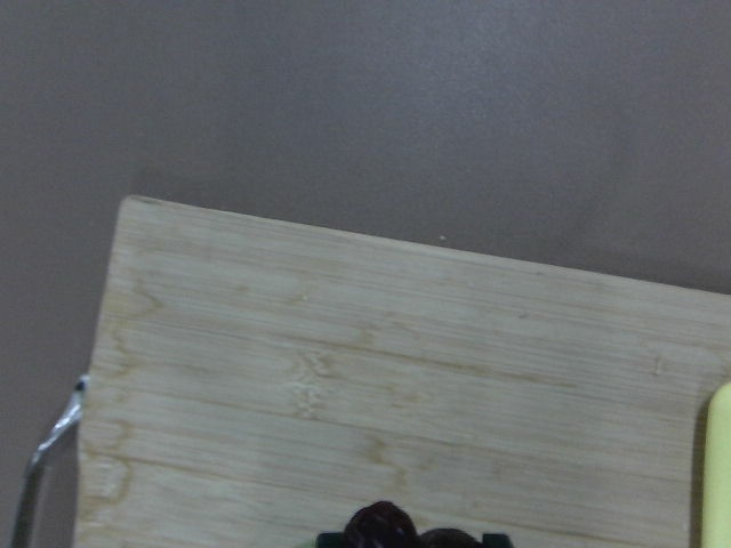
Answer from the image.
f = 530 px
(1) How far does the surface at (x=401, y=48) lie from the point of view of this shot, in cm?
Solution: 20.3cm
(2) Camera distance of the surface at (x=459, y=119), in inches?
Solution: 7.9in
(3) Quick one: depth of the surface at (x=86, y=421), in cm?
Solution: 17.4cm
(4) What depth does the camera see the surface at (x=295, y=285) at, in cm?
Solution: 17.8cm
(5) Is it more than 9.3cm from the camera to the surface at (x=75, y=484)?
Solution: yep
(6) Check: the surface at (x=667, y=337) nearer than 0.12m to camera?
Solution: nope
